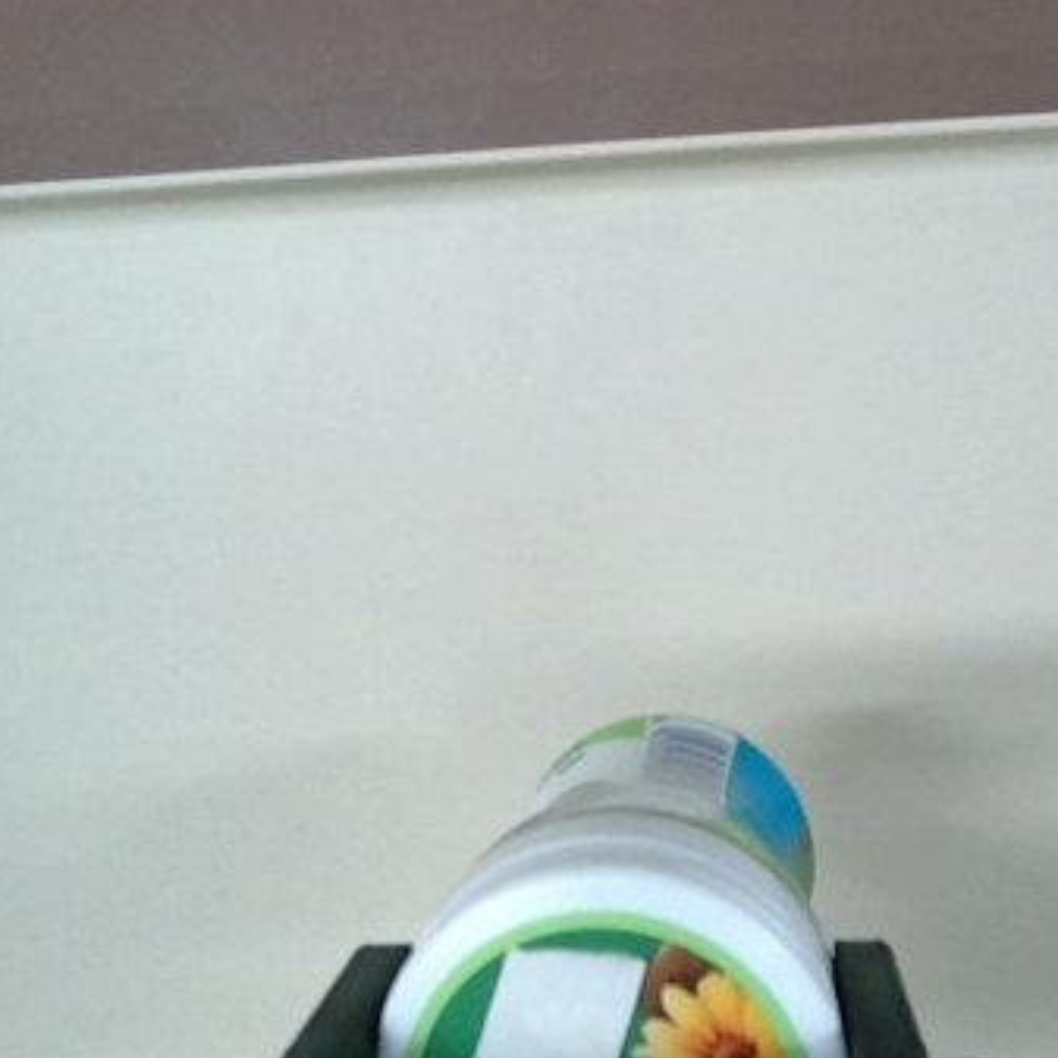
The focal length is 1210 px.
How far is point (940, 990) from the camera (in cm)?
32.7
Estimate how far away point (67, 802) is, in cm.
33.0
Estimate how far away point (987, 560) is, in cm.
31.5
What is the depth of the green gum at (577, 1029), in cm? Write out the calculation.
Physical size ≈ 5.0 cm
Edge pixels: (380, 1054), (838, 997)
Size in the image = √((838 − 380)² + (1054 − 997)²) = 462 px
Distance = focal length × physical size / size in the image = 1210 × 5.0 / 462 = 13.1 cm
